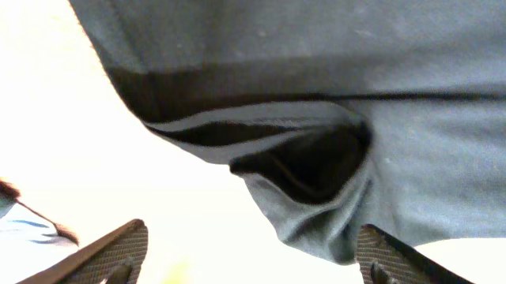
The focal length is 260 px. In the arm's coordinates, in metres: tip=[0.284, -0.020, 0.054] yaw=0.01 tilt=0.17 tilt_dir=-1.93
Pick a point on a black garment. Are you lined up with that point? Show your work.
Black garment: pixel (333, 95)
Going straight down, the gripper lands at: (259, 141)
Gap right in the picture ≈ 0.037 m
Gap up in the picture ≈ 0.028 m
Picture right, in the arm's axes = (cos(yaw), sin(yaw)) = (cos(0.01), sin(0.01)) = (1.000, 0.010)
Picture up, in the arm's axes = (-sin(yaw), cos(yaw)) = (-0.010, 1.000)
Move = gap right · picture right + gap up · picture up = 0.037 · (1.000, 0.010) + 0.028 · (-0.010, 1.000) = (0.037, 0.028) m
New position = tip + move = (0.284, -0.020) + (0.037, 0.028) = (0.321, 0.008) m
Length of the move = √(0.037² + 0.028²) = 0.046 m
Lined up (within 0.02 m)? 0.046 ≥ 0.02, so no
